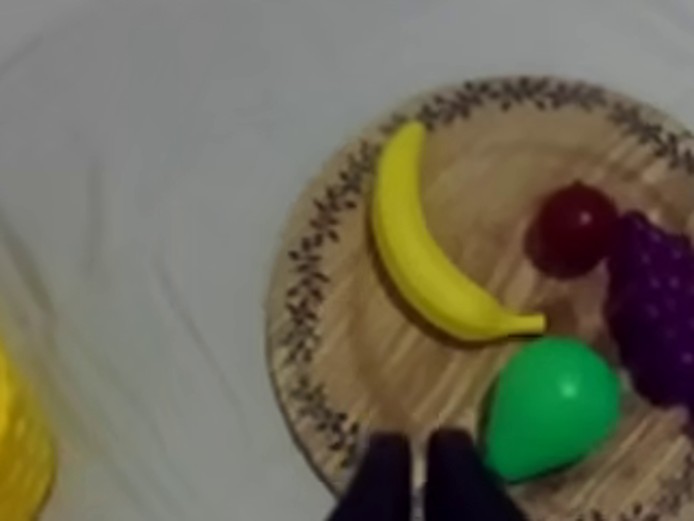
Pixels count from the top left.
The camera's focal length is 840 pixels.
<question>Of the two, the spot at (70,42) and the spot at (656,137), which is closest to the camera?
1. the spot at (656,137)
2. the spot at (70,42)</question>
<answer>1</answer>
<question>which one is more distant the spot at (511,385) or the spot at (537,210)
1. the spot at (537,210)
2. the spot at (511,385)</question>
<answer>1</answer>
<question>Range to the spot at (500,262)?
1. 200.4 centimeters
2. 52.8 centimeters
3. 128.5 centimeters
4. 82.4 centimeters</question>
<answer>2</answer>
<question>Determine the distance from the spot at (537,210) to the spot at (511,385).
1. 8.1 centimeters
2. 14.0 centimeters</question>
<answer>2</answer>
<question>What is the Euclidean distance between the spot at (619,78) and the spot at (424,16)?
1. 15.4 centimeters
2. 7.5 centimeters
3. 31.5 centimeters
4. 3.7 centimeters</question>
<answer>1</answer>
